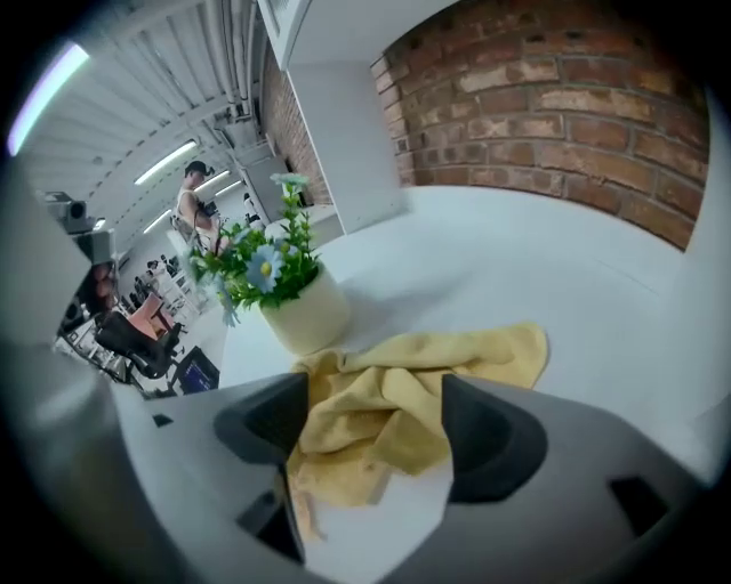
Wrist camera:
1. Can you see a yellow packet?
Nope
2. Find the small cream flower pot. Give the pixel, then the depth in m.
<306, 314>, 0.18 meters
